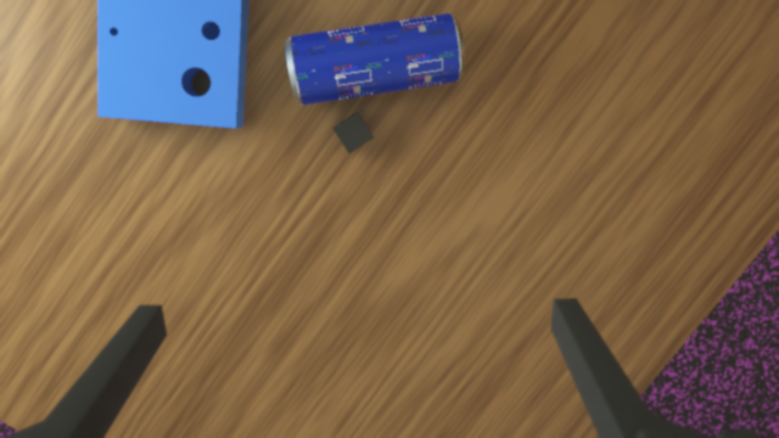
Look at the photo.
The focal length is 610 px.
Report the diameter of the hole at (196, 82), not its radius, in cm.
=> ~2.2 cm
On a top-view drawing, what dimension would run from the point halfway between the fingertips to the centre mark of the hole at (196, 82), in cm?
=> ~13.5 cm
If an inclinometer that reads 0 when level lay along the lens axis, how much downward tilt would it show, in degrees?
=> ~78°
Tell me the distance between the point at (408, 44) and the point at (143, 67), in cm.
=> ~20.2 cm
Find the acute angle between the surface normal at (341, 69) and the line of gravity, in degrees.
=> ~12°
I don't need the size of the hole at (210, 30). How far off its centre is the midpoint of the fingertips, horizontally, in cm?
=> ~14.9 cm
